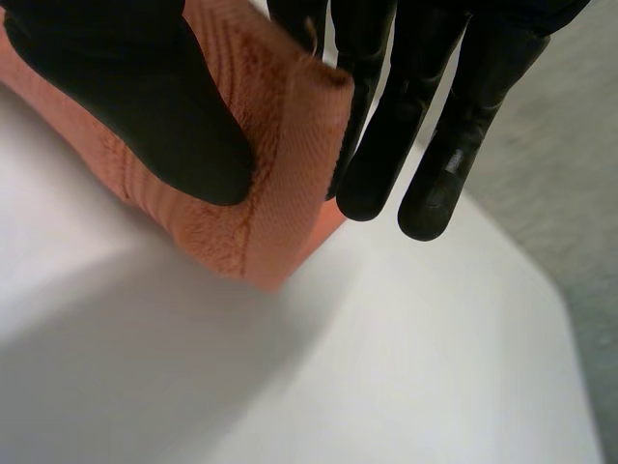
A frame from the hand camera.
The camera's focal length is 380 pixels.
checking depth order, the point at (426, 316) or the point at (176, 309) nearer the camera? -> the point at (176, 309)
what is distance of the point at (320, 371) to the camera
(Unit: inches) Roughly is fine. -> 8 inches
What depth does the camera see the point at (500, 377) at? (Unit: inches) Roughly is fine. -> 12 inches
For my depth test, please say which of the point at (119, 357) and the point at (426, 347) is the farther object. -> the point at (426, 347)
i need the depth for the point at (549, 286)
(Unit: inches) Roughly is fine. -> 23 inches
